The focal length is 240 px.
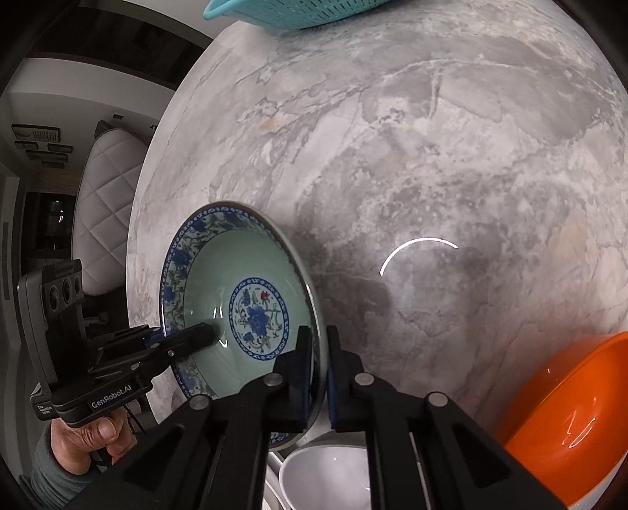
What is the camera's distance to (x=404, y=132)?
119 mm

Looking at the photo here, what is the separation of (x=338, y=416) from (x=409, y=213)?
4.10 inches

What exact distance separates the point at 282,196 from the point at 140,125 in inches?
86.35

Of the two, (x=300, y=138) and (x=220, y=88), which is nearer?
(x=300, y=138)

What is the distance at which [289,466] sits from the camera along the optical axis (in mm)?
102

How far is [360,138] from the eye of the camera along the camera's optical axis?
134 mm

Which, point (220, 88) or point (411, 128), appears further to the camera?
point (220, 88)

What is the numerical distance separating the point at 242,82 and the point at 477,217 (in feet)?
0.887

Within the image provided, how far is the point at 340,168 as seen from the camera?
0.463ft

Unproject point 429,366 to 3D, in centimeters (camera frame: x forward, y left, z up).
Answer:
(11.2, -6.3, -5.3)

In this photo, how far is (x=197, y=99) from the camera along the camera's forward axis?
0.258 m

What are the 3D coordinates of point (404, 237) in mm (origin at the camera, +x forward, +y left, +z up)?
(122, -48, 17)

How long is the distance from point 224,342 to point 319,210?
0.119 meters

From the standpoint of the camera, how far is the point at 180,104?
293 mm

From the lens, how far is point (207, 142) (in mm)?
225

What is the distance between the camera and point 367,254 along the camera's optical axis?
13.3 cm

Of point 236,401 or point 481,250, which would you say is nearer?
point 236,401
